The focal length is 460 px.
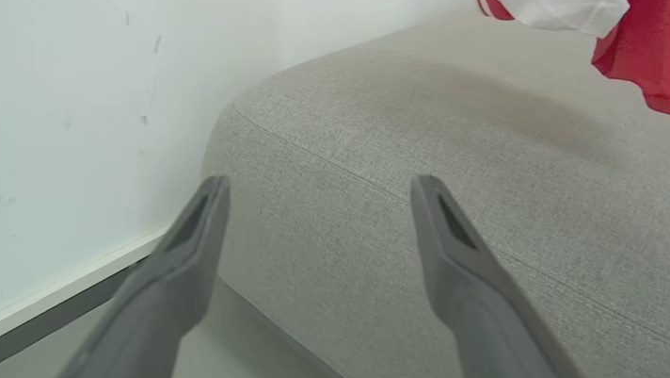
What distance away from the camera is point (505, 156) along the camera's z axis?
41.3cm

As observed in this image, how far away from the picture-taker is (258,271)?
1.625ft

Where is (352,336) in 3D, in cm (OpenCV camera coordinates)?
(1.7, 14.0, 44.0)

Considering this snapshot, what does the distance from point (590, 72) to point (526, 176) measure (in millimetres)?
272

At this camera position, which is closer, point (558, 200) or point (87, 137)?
point (558, 200)

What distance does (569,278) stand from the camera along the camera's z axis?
0.337m

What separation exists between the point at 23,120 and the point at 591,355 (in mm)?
558

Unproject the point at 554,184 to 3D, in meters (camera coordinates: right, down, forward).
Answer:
(0.185, -0.004, 0.387)

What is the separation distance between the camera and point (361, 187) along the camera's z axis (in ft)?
1.342

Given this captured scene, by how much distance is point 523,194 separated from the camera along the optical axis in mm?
380

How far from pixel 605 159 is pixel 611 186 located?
0.038 metres

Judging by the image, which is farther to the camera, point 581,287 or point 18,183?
point 18,183

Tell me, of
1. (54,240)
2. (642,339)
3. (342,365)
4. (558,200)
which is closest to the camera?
(642,339)

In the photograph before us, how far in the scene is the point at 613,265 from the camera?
1.102 feet

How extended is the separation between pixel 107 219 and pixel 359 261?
0.375 meters

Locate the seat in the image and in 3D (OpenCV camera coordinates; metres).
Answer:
(515, 191), at (0.149, 0.002, 0.381)

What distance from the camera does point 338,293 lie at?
43.1cm

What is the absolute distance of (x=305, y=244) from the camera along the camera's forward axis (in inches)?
17.33
